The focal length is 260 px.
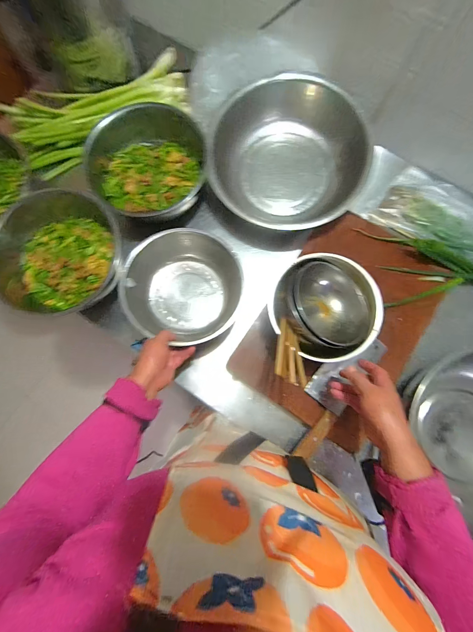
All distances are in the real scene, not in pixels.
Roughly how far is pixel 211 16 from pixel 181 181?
1.457 feet

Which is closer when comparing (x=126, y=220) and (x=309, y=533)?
(x=309, y=533)

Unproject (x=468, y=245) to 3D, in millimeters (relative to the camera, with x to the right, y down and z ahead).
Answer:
(504, -152, 565)

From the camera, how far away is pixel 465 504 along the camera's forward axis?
1.732 feet

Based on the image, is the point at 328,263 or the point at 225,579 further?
the point at 328,263

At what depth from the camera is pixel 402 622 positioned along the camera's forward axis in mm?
196

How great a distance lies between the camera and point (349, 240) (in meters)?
0.609

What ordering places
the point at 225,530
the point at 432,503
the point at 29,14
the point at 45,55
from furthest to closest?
1. the point at 45,55
2. the point at 29,14
3. the point at 432,503
4. the point at 225,530

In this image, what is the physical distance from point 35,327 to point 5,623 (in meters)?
1.252

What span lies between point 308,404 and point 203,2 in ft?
3.278

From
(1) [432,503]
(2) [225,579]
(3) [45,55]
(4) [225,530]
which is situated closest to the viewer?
(2) [225,579]

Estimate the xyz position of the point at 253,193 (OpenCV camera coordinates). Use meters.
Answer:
(0.043, -0.316, 0.669)

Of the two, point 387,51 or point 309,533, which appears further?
point 387,51

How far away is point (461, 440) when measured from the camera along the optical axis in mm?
555

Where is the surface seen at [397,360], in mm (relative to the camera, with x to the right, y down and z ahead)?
(350, 96, 565)

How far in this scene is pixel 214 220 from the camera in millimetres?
678

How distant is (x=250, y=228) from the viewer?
2.219 feet

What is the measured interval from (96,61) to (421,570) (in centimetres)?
113.7

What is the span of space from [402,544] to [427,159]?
2.623 ft

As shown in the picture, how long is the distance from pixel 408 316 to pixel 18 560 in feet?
3.071

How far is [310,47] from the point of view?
0.541 metres

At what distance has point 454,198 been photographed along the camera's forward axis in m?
0.589

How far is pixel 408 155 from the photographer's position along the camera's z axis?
2.176 feet
